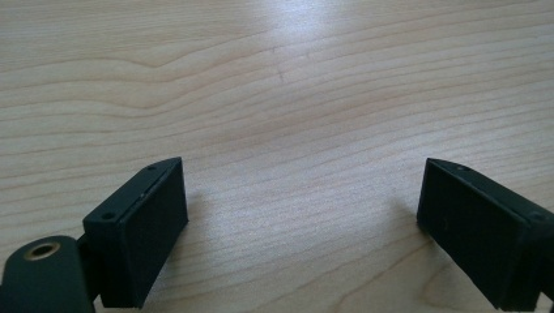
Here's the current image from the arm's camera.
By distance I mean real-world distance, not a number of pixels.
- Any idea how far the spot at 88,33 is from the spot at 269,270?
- 14.8 cm
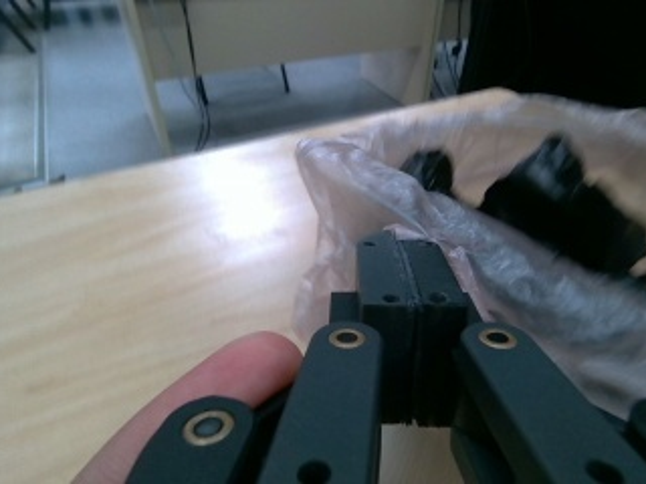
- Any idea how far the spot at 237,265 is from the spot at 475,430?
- 31.3 cm
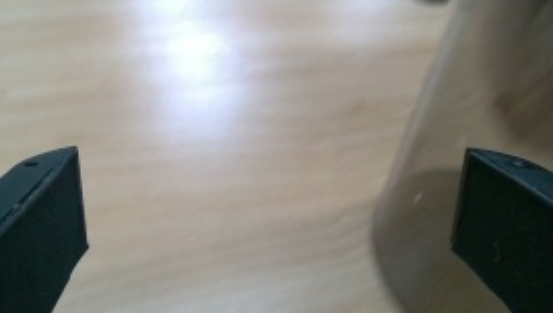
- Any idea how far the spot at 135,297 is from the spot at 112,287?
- 1.2 cm
